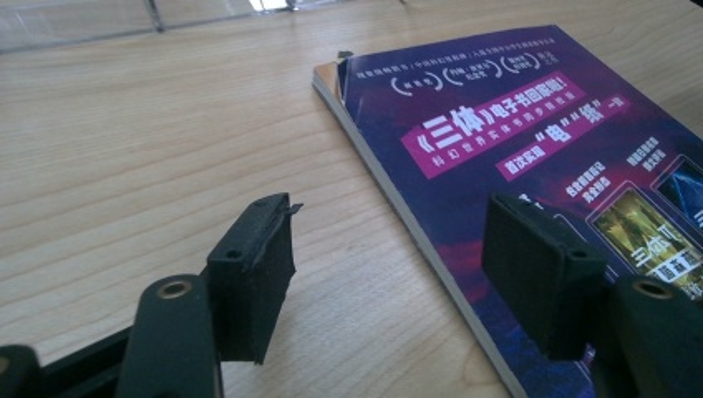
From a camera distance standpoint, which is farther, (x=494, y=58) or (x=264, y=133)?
(x=494, y=58)

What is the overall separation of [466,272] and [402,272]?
24 millimetres

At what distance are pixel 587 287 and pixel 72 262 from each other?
0.153 meters

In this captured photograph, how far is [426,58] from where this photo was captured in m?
0.200

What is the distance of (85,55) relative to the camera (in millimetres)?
180

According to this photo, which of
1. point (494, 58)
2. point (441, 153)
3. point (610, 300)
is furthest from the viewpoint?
point (494, 58)

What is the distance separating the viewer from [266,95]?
181mm

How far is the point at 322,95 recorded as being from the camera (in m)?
0.187

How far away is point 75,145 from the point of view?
0.150 metres

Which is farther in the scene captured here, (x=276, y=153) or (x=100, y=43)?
(x=100, y=43)

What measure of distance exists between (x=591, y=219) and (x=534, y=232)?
0.338 feet

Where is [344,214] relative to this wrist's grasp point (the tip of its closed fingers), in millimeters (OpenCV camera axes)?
(-13, -1, 36)

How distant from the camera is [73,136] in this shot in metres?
0.152

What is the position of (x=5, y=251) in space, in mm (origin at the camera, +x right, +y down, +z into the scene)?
(-119, 18, 123)

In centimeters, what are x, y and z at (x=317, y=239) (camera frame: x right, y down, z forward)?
(-1.3, 1.6, 14.1)

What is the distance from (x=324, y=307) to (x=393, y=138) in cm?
7.9

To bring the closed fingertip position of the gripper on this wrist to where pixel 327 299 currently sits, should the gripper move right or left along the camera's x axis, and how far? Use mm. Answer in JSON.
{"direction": "left", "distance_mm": 18}

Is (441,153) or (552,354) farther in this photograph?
(441,153)

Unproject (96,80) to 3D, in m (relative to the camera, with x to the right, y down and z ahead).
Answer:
(-0.122, -0.057, 0.171)

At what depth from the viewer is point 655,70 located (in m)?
0.250

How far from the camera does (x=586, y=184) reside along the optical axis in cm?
16.7

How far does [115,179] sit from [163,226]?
0.101ft

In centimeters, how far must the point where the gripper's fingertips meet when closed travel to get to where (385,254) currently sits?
3.2

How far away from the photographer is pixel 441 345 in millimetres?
126

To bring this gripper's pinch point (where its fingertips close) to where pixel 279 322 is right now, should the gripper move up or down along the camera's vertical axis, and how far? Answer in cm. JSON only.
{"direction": "down", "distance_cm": 3.4}

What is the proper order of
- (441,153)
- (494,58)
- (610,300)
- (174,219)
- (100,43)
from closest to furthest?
(610,300), (174,219), (441,153), (100,43), (494,58)
